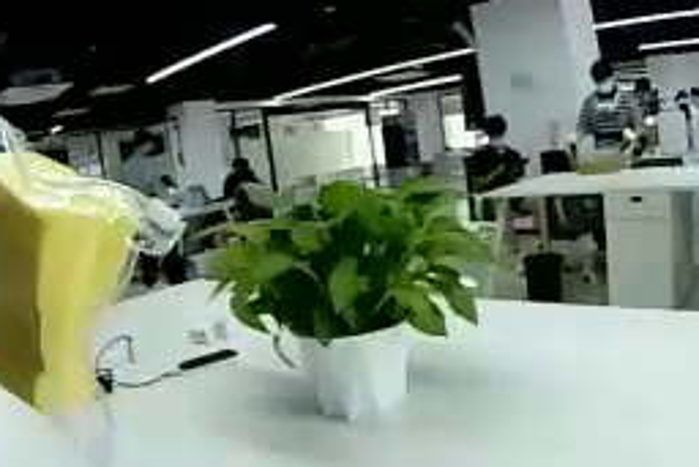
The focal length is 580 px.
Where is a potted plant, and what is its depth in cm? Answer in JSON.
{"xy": [348, 269], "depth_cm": 65.9}
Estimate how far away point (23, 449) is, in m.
0.781
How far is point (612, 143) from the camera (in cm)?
380.6
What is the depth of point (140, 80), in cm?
540.0
